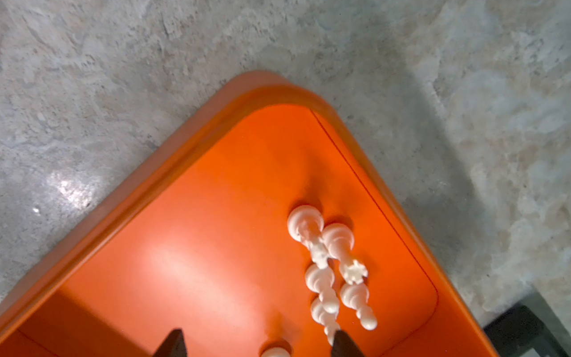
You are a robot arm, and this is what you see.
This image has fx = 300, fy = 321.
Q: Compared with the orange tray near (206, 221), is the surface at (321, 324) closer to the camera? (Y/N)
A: N
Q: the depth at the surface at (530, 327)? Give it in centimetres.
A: 20.4 centimetres.
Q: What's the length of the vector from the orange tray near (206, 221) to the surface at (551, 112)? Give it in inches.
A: Best guess: 7.2 inches.
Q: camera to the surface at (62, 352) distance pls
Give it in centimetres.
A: Maybe 15.6 centimetres.
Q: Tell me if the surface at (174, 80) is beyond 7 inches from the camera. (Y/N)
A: N
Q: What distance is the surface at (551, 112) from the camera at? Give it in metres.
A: About 0.166 metres.
